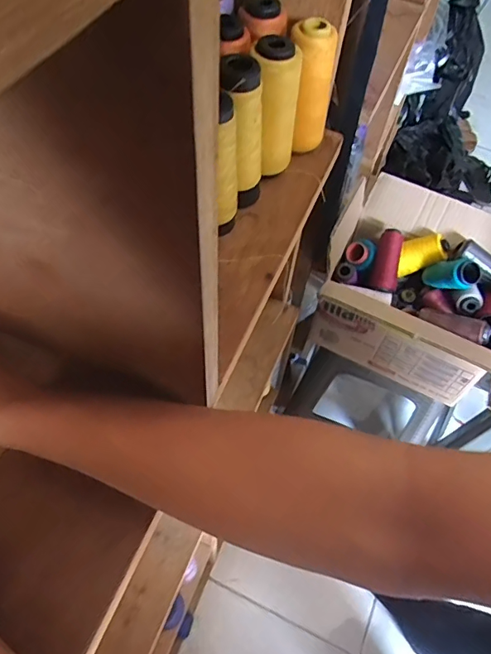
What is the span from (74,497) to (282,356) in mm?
778

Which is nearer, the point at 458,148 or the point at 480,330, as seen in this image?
the point at 480,330

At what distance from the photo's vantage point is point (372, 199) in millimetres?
872

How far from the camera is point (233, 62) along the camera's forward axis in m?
0.340

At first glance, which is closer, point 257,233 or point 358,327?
point 257,233

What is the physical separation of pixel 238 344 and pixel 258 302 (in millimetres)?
46

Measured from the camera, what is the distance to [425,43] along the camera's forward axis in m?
1.052

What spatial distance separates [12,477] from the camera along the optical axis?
0.982 ft

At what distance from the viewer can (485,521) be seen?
0.193 meters

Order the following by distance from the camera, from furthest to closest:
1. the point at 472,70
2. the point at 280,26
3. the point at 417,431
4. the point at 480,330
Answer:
the point at 472,70 > the point at 417,431 > the point at 480,330 > the point at 280,26

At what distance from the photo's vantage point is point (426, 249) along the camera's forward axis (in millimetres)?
829

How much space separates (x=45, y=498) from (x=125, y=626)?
314 millimetres

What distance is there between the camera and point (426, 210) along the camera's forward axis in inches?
34.00

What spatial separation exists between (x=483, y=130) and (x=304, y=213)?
87.11 inches

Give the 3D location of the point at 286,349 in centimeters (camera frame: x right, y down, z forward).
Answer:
(9.0, 5.0, 105.7)

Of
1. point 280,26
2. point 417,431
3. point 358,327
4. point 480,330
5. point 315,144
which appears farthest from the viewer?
point 417,431

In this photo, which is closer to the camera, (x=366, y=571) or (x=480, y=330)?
(x=366, y=571)

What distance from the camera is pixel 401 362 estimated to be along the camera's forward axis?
2.824 ft

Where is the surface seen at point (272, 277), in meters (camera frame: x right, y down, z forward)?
(0.022, -0.040, 0.390)

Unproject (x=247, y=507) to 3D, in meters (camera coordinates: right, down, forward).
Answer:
(0.001, 0.089, 0.237)

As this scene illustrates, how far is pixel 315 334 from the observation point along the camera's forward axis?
0.908 m

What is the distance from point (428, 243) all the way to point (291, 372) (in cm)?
58.3
